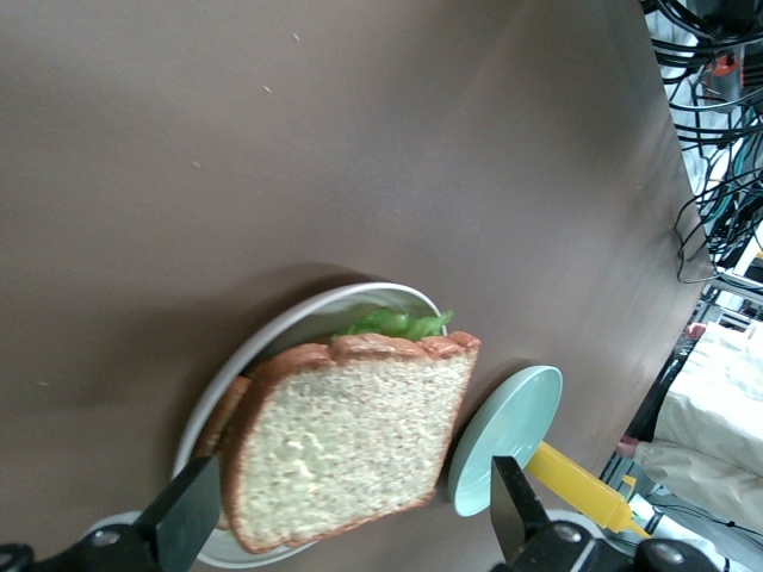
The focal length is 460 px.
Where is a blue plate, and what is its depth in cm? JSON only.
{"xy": [509, 426], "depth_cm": 54.9}
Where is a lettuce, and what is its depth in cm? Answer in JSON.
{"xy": [385, 322], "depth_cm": 27.7}
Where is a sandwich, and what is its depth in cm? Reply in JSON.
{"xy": [329, 443], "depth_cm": 23.2}
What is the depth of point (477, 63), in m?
0.271
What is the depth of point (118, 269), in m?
0.182
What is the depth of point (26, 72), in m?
0.140
